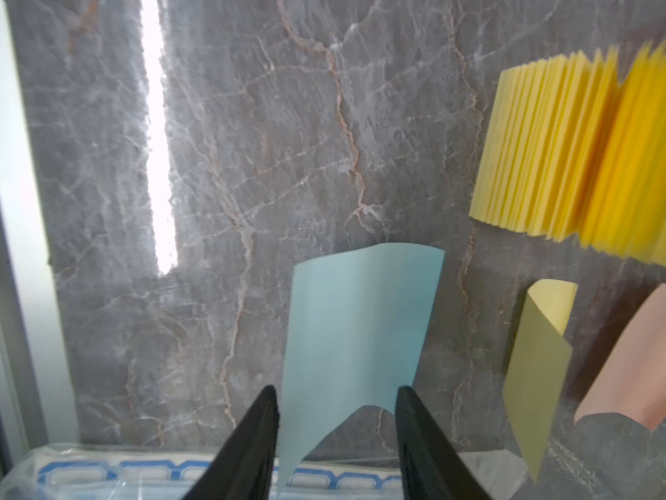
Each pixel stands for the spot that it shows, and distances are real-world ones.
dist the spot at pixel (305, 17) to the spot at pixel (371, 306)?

10.2cm.

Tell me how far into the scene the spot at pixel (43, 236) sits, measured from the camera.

9.6cm.

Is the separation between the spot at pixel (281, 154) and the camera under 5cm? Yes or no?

No.

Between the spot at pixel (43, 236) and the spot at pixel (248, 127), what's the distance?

7.8cm.

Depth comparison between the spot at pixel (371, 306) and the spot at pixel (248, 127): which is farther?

The spot at pixel (371, 306).

